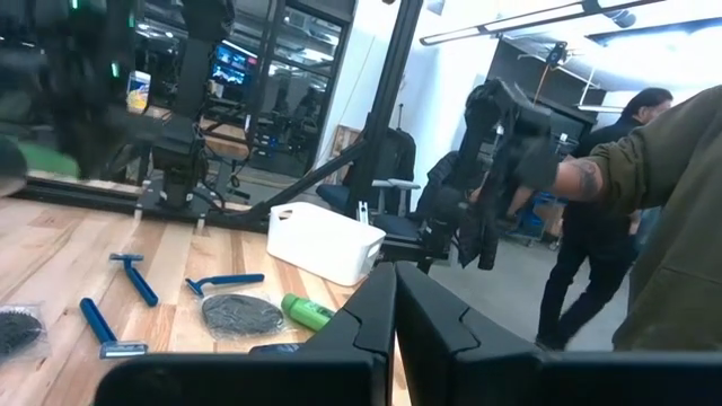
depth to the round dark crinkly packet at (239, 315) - 45.6cm.
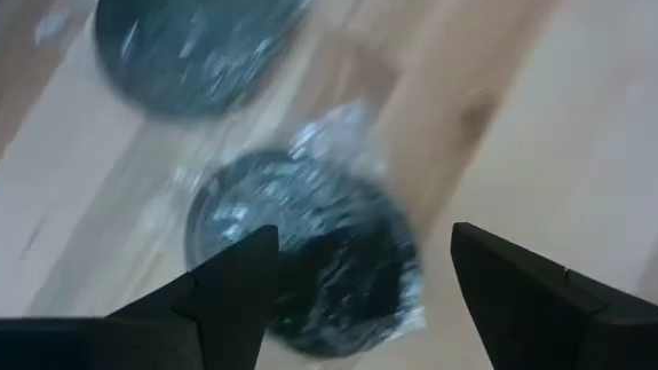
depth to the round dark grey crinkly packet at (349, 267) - 15.6cm.
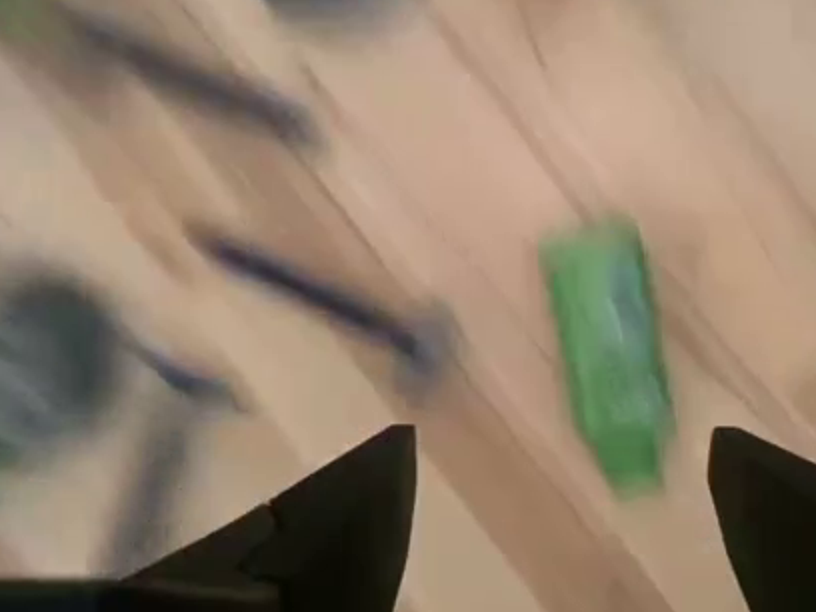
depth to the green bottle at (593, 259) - 25.2cm.
